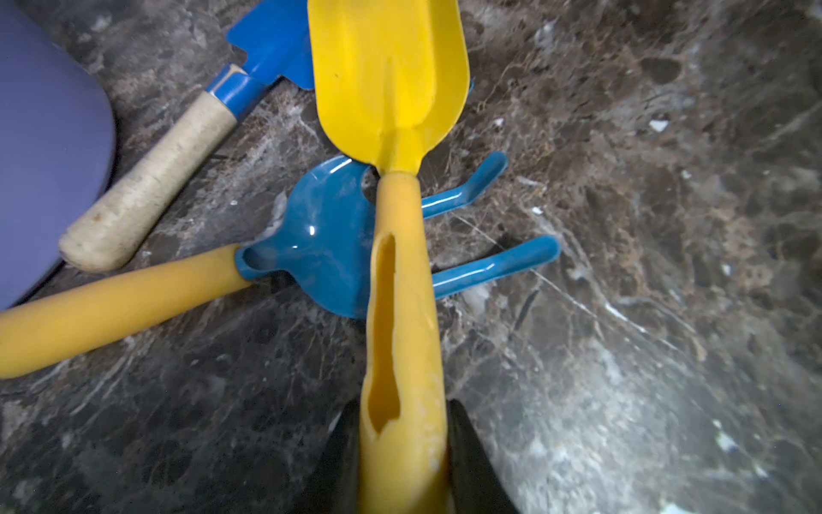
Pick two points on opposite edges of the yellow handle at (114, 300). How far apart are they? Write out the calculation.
Physical span ≈ 2.2 cm
Edge pixels: (107, 278), (127, 335)
Apparent span = √((127 - 107)² + (335 - 278)²) = 60 px
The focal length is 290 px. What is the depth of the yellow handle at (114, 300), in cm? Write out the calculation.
Depth = focal length × physical span / apparent span = 290 × 2.2 / 60 = 10.6 cm
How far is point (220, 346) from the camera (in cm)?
12.1
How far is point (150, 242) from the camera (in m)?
0.139
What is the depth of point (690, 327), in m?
0.104
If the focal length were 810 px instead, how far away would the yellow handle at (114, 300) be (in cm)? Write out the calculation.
Depth = focal length × physical span / apparent span = 810 × 2.2 / 60 = 29.7 cm
